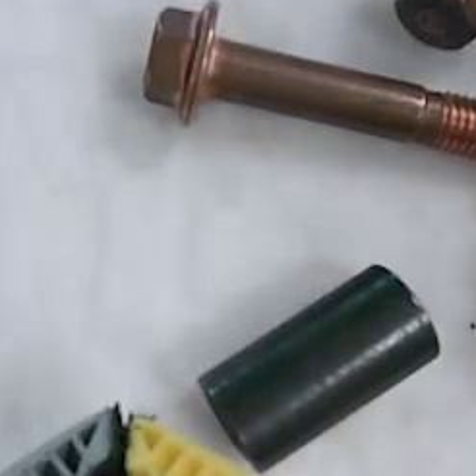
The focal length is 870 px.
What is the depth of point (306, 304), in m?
0.15
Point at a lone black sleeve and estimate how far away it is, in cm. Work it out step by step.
Position in the image: (318, 364)
Edges: (223, 430), (417, 302)
Apparent span = √((417 - 223)² + (430 - 302)²) = 232 px
Actual span ≈ 3.7 cm
Distance from the camera = focal length · actual span / apparent span = 870 · 3.7 / 232 = 13.9 cm
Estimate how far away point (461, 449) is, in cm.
14.4
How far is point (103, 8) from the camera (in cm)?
15.7
